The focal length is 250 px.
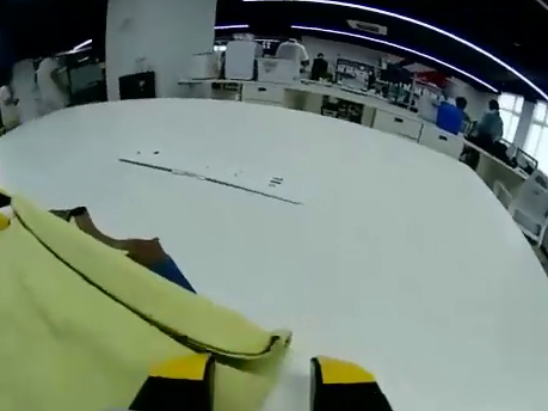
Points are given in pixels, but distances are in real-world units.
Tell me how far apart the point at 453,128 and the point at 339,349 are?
2.363 metres

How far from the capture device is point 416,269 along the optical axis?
199 millimetres

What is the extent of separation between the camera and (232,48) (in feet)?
6.485

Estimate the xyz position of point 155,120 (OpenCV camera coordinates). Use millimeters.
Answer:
(-304, -236, 589)

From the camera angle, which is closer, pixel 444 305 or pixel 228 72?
pixel 444 305

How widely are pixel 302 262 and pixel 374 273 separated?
6.1cm

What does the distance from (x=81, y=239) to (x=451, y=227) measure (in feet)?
1.341

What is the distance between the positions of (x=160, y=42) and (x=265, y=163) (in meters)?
2.824

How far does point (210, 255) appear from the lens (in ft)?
0.614

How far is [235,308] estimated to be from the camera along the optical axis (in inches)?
5.79

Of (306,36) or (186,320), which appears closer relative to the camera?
(186,320)

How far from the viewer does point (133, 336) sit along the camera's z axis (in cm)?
10.5

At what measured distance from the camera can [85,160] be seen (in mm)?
345

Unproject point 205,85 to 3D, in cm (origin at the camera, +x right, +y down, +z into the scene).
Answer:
(-74.5, -140.4, 259.7)

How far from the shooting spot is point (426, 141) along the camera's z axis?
1737 millimetres

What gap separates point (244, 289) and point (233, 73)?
2358mm

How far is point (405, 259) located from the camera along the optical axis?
0.210m

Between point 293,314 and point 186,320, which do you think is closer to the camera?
point 186,320

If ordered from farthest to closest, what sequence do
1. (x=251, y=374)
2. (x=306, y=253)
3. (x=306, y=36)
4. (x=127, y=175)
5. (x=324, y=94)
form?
1. (x=306, y=36)
2. (x=324, y=94)
3. (x=127, y=175)
4. (x=306, y=253)
5. (x=251, y=374)

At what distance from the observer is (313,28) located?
194.20 inches

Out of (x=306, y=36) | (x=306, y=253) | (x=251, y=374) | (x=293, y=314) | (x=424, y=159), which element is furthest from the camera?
(x=306, y=36)

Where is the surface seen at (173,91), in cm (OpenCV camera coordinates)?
(-107.8, -131.2, 245.8)
